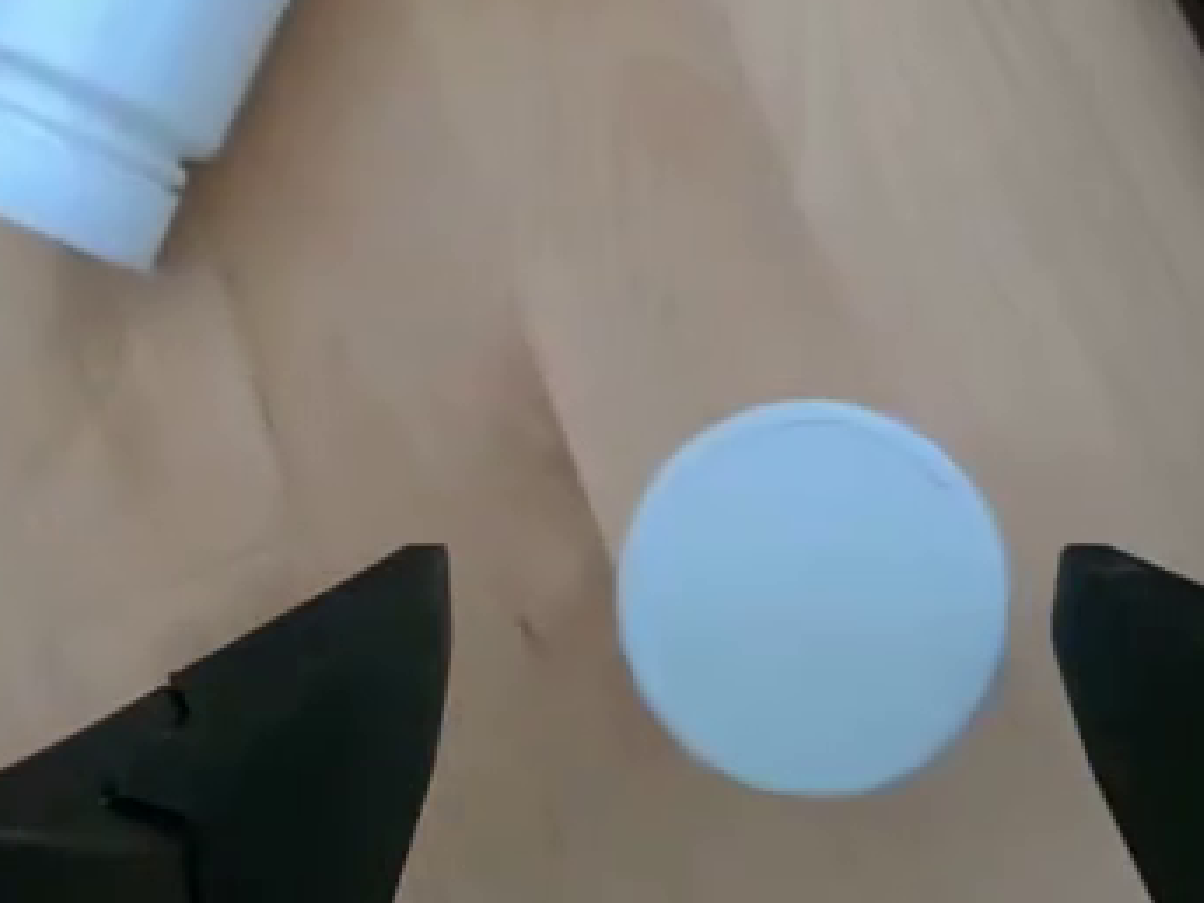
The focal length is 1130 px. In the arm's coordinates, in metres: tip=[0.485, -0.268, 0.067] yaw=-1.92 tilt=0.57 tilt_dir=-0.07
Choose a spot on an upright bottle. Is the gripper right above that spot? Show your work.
Upright bottle: pixel (817, 600)
Where the gripper would land: (748, 586)
Offset right in the picture ~ 0.007 m
Offset up in the picture ~ -0.001 m
Picture right, in the arm's axes = (cos(yaw), sin(yaw)) = (cos(-1.92), sin(-1.92)) = (-0.342, -0.940)
Picture up, in the arm's axes = (-sin(yaw), cos(yaw)) = (0.940, -0.342)
Move = offset right * picture right + offset up * picture up = 0.007 * (-0.342, -0.940) + (-0.001) * (0.940, -0.342) = (-0.003, -0.006) m
Target = tip + move = (0.485, -0.268) + (-0.003, -0.006) = (0.482, -0.274) m
Distance to move = sqrt((-0.003)**2 + (-0.006)**2) = 0.007 m
Lined up (within 0.02 m)? 0.007 < 0.02, so yes
